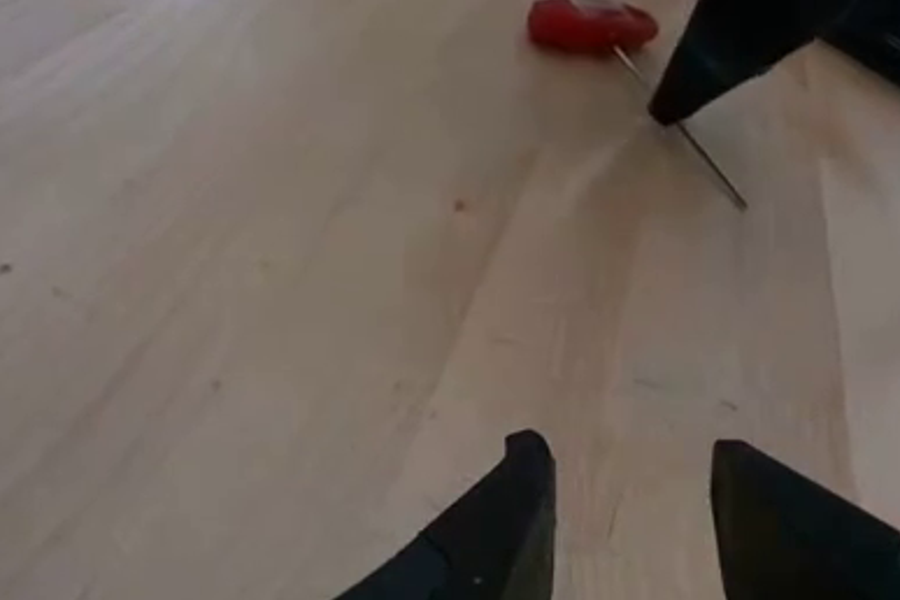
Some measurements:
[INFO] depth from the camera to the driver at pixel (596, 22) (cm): 33.0
